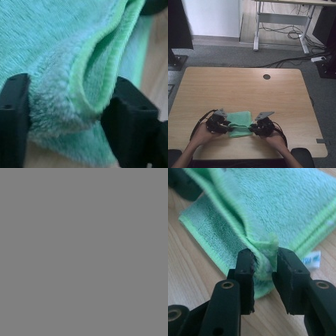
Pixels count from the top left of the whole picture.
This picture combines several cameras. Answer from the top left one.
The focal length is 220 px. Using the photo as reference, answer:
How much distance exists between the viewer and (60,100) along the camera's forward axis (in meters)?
0.088

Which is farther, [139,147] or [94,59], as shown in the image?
[94,59]

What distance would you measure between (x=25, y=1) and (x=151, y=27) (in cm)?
10.6

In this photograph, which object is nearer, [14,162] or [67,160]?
[14,162]

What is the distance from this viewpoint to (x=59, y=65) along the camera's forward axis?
96mm

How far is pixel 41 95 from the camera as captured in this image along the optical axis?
0.315 feet

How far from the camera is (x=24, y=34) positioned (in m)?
0.132

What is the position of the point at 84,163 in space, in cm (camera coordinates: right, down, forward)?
(0.0, 4.5, 12.3)

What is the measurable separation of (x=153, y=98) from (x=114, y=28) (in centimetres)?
6.6

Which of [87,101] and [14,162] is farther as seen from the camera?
[87,101]

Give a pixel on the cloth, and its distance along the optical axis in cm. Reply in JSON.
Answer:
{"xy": [14, 39], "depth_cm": 12.7}

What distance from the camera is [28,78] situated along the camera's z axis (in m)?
0.105

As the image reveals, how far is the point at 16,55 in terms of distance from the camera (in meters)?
0.124

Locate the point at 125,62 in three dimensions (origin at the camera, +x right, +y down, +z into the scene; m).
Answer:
(0.029, -0.015, 0.168)

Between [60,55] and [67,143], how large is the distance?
0.154 ft

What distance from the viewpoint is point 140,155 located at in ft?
0.262

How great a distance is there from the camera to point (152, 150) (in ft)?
0.263

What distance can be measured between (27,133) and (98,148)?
4.7cm
